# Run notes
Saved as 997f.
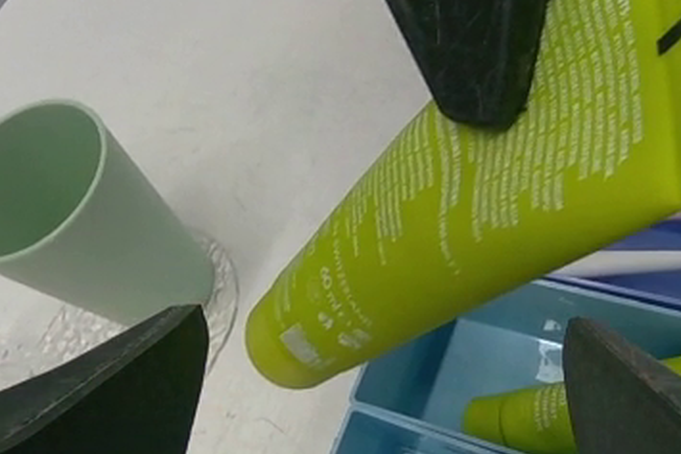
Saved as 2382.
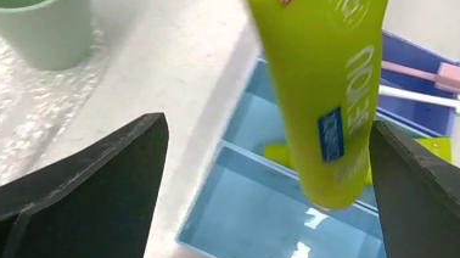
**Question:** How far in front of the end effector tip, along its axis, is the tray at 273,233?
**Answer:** 0.067m

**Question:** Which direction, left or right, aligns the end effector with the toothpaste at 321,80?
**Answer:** right

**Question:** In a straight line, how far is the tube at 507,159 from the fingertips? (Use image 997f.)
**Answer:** 0.053m

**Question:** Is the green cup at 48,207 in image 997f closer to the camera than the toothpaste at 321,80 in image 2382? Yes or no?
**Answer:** no

